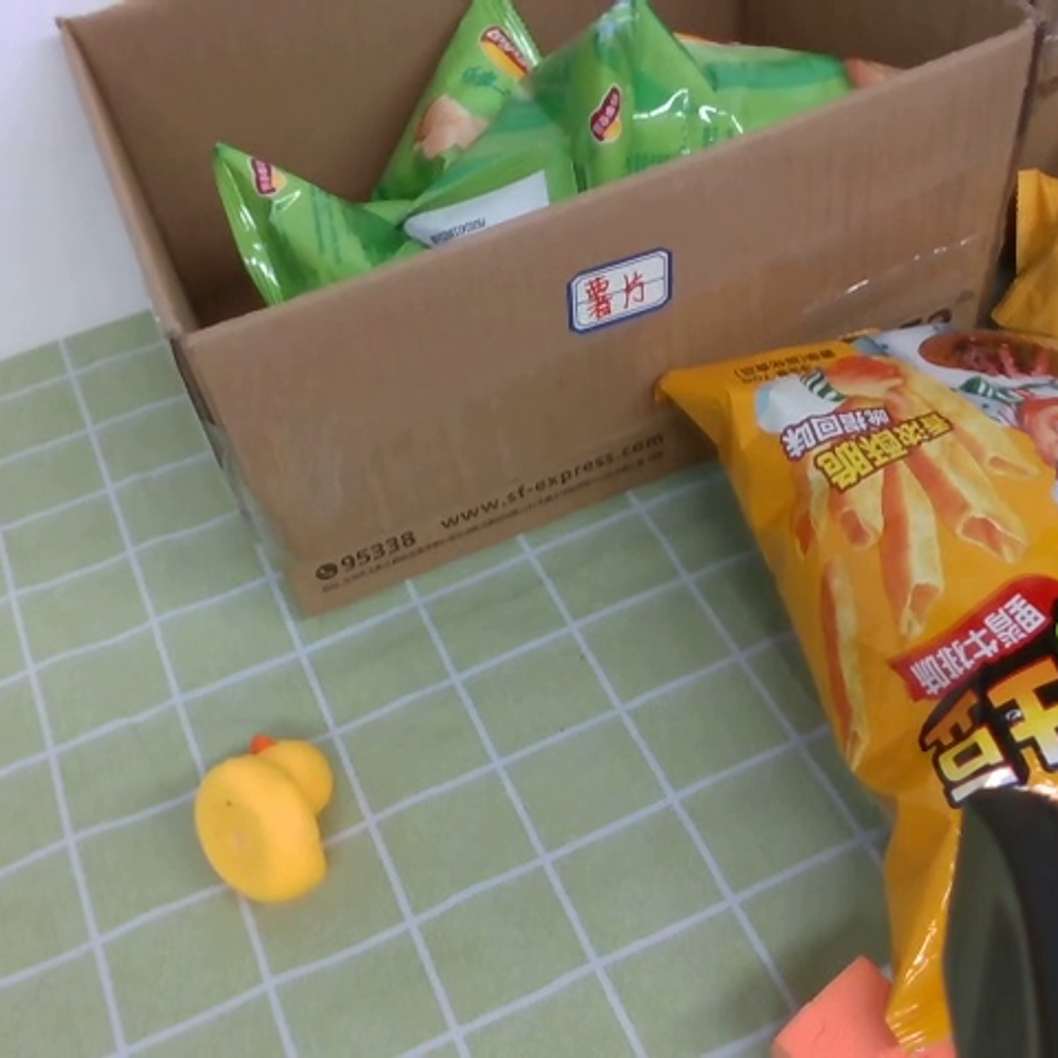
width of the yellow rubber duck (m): 0.042
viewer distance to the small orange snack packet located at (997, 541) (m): 0.399
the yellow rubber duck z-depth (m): 0.426
